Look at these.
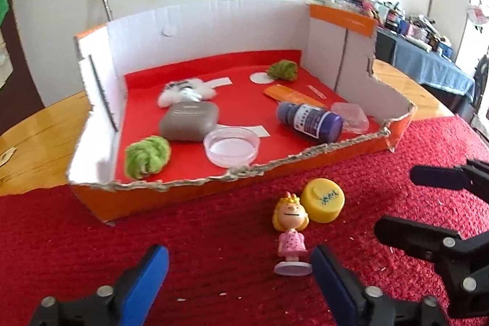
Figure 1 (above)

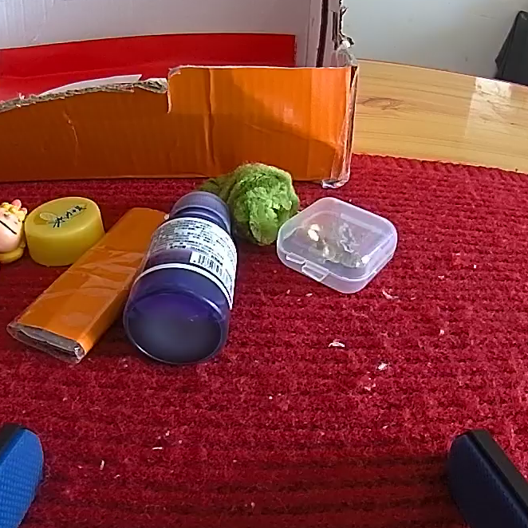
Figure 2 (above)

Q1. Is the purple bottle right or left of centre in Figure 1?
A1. right

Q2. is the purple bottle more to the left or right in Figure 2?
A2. left

